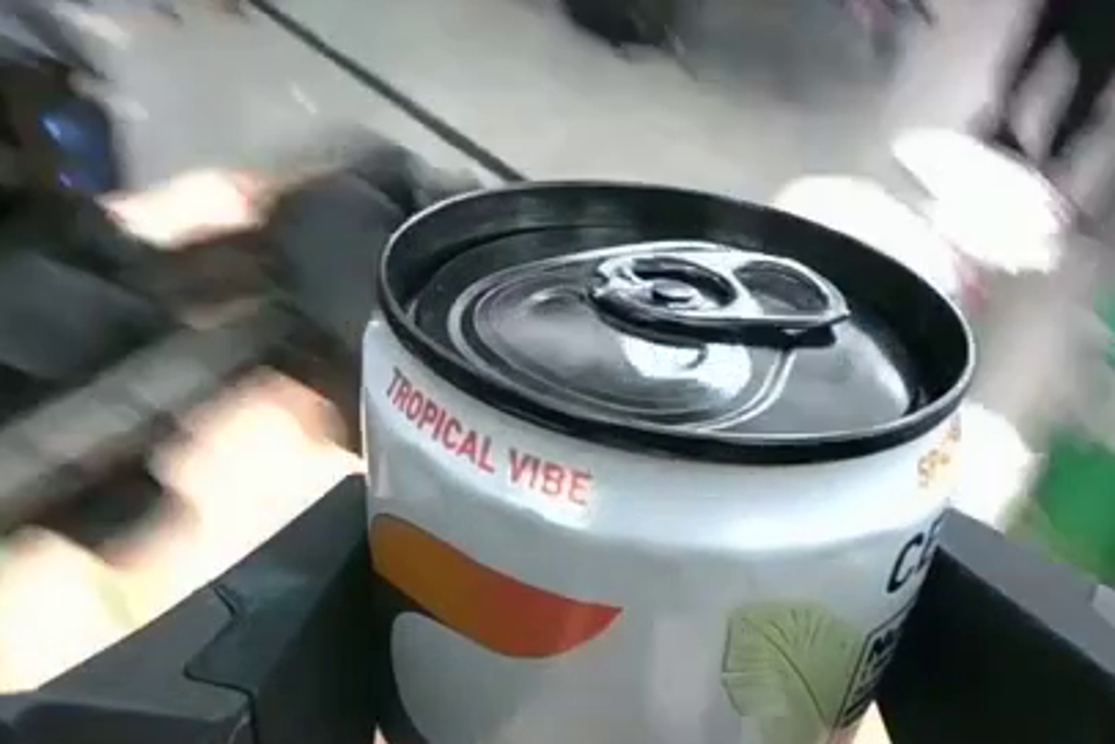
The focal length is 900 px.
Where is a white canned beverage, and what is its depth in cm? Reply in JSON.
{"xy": [646, 514], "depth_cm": 6.4}
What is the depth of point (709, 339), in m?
0.077
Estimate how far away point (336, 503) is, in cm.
9.3
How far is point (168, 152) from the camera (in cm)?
263.3
